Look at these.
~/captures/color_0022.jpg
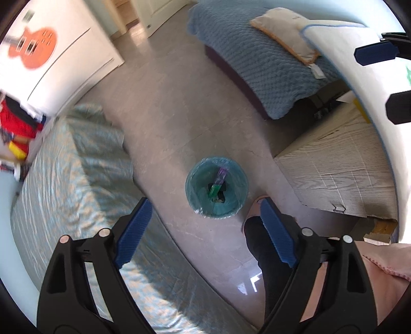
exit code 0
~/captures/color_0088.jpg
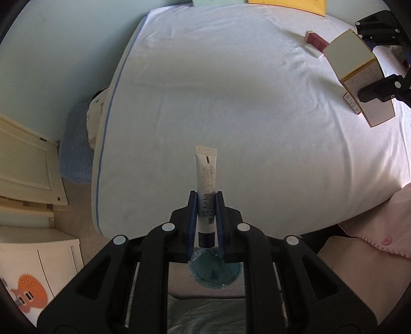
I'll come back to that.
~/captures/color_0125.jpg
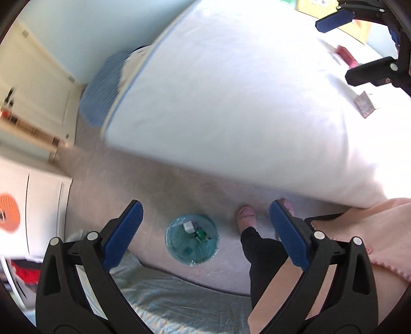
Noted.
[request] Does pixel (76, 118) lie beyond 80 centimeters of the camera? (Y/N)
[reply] Y
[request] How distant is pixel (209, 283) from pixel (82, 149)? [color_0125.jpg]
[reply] ~148.7 centimeters
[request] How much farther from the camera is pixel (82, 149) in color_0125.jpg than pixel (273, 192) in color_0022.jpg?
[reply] 27.2 centimeters
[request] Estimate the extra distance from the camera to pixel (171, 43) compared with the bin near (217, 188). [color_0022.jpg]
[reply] ~27.9 centimeters
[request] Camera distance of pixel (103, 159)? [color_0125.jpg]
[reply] ~106.6 centimeters
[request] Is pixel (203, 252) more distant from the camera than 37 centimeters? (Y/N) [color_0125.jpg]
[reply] Y
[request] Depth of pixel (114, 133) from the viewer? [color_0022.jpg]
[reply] ~78.7 centimeters
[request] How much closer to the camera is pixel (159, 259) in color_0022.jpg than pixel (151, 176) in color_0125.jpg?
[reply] 40.6 centimeters
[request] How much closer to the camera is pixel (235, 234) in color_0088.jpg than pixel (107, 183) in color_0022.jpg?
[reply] 50.2 centimeters
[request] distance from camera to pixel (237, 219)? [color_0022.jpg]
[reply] ~83.8 centimeters
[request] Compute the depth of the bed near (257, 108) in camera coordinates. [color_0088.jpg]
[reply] ~21.8 centimeters
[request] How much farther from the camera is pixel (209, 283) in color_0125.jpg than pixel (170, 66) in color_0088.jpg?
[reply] 52.0 centimeters
